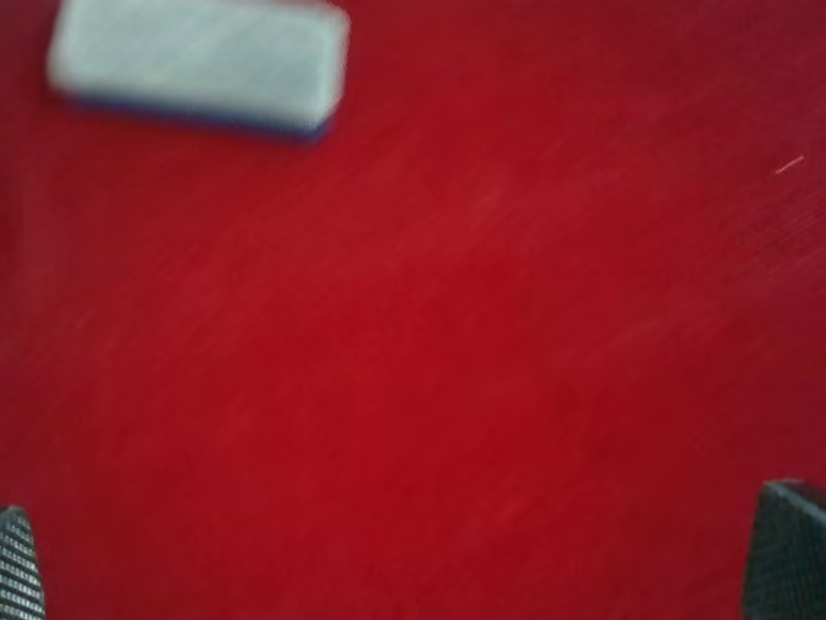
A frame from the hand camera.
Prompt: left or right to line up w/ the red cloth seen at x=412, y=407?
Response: right

